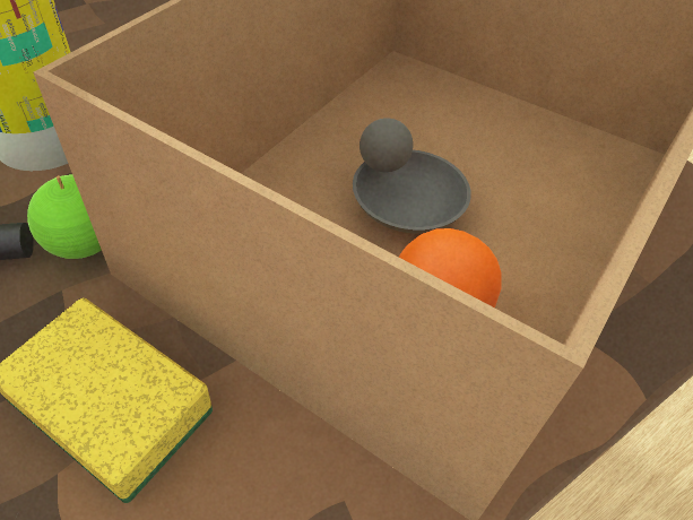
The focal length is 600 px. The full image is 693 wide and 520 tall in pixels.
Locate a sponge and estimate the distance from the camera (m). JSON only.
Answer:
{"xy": [104, 397], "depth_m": 0.340}

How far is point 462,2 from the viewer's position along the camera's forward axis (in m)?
0.578

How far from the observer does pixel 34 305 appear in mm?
416

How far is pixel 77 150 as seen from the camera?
33.8 centimetres

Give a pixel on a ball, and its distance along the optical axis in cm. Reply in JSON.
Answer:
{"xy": [386, 145], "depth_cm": 46.2}

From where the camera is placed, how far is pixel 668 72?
1.691ft

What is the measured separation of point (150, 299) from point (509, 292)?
0.853ft

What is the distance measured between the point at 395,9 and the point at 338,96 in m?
0.112

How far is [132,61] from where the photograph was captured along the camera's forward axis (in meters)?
0.357

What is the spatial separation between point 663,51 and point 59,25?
489 millimetres

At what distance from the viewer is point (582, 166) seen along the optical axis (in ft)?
1.783

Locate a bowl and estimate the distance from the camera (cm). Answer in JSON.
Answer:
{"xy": [414, 193], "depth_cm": 50.3}

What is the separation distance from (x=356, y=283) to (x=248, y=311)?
10.3 cm

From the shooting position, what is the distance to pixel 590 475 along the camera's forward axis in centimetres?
110.7

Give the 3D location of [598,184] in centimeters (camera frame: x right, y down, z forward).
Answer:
(21.7, -6.5, 52.9)

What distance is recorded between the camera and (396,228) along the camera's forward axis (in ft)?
1.493

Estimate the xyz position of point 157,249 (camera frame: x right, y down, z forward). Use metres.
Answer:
(-0.115, -0.006, 0.359)
